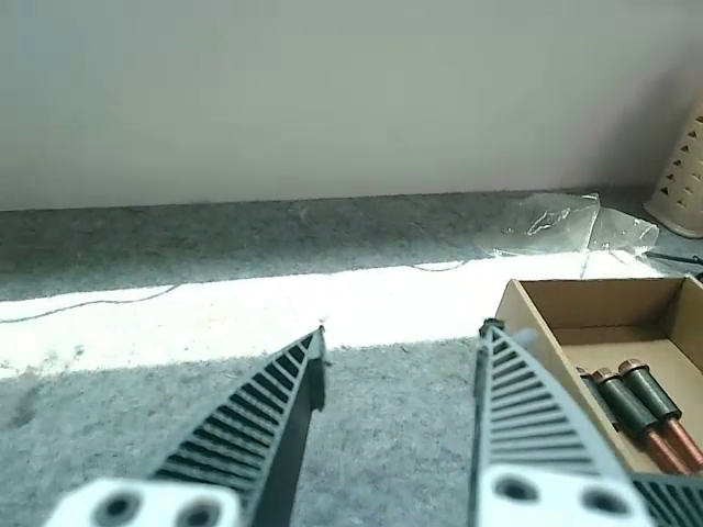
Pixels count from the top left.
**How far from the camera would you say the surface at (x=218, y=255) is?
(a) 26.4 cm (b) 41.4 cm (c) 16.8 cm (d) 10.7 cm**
(b) 41.4 cm

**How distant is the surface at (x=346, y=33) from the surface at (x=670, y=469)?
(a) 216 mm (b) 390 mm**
(b) 390 mm

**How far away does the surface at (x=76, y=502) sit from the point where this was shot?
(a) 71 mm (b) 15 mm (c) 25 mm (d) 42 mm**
(a) 71 mm

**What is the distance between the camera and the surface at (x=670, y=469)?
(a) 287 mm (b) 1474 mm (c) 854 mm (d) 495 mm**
(a) 287 mm

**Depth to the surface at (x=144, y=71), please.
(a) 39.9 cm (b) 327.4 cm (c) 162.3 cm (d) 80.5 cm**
(a) 39.9 cm

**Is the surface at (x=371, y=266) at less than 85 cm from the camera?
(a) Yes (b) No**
(a) Yes

